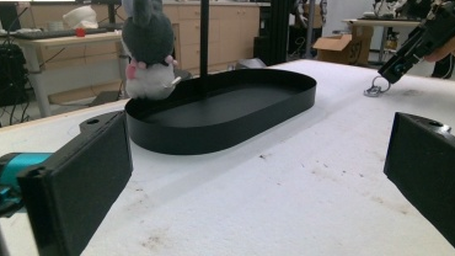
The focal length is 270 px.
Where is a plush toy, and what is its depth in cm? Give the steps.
Location: (149, 38)
Endpoints: (123, 42), (174, 38)
Apparent size = sqrt((174 - 123)^2 + (42 - 38)^2) = 51 px
True size ≈ 5.5 cm
Depth = focal length * true size / apparent size = 270 * 5.5 / 51 = 29.1 cm
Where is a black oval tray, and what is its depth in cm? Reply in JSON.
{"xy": [223, 106], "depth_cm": 38.7}
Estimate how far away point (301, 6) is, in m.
3.294
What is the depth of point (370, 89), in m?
0.466
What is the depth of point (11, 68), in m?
2.113
